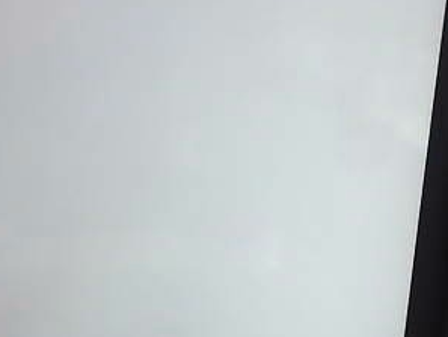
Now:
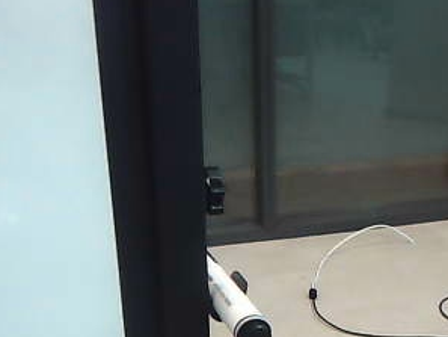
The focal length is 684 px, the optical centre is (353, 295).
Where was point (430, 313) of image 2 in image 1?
out of view
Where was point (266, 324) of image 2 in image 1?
out of view
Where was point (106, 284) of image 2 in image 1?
out of view
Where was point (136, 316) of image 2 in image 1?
out of view
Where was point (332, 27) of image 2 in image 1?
out of view
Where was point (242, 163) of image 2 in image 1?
out of view
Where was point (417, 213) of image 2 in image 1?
out of view
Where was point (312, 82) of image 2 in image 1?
out of view
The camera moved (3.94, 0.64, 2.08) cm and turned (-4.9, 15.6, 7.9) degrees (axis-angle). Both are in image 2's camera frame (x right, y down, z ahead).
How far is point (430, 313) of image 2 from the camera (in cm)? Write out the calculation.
Same point in image 1: out of view, so can't triangulate
Depth by eye ≈ 212.3 cm
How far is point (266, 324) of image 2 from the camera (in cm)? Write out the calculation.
Same point in image 1: out of view, so can't triangulate
Depth by eye ≈ 28.8 cm
